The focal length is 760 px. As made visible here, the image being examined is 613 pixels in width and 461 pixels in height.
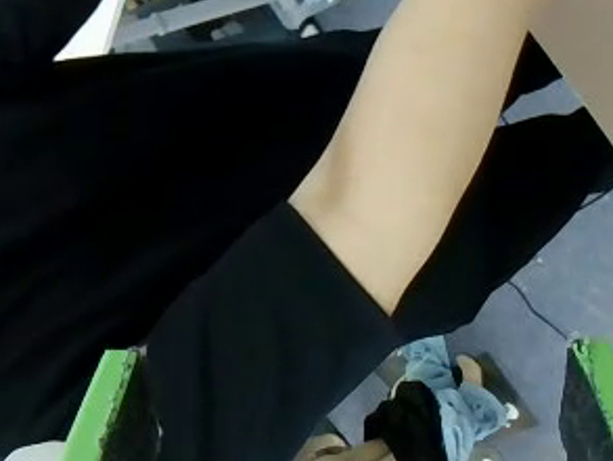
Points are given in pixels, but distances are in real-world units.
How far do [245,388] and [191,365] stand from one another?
0.03 m

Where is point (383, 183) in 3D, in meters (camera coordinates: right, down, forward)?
(0.042, -0.025, 0.408)

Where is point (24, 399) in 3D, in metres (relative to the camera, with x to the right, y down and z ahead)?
(-0.163, 0.100, 0.415)

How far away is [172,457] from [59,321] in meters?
0.10

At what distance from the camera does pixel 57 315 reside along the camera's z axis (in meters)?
0.43

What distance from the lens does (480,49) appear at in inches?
14.72

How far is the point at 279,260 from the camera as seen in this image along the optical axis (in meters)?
0.43

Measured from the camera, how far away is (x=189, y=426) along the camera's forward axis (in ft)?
1.36

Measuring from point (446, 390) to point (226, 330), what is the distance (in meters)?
1.89

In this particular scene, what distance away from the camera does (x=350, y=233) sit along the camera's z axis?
41.9 cm

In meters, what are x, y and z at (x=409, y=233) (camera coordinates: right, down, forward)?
(0.057, 0.002, 0.420)

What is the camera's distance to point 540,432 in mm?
2212

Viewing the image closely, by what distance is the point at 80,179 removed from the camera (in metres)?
0.46

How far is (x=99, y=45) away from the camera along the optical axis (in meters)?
1.21

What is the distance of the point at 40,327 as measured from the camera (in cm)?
42.4

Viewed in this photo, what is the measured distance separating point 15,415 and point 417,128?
280 millimetres
